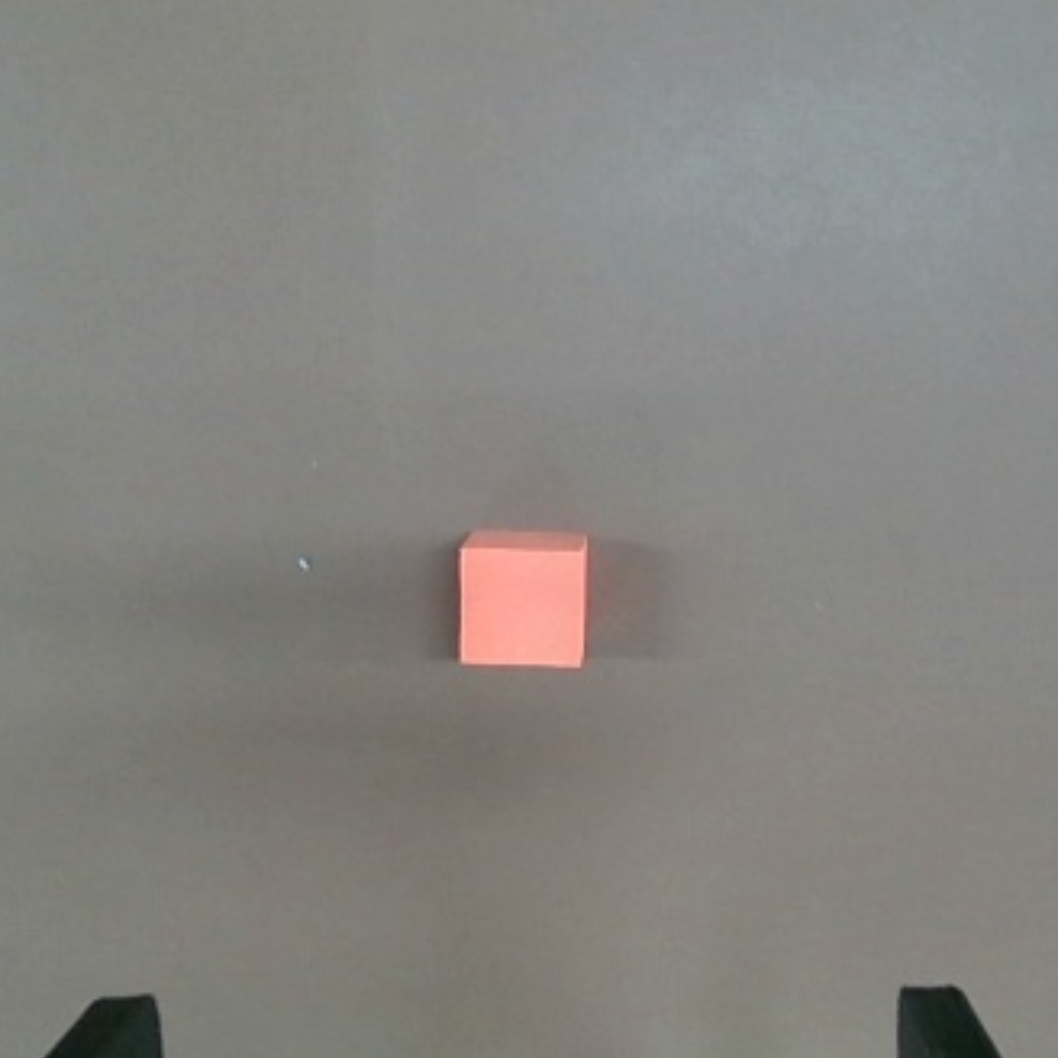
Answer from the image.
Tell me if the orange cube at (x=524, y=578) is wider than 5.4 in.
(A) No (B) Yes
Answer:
(A)
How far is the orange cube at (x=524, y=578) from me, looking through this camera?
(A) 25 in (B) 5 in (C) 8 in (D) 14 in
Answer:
(A)
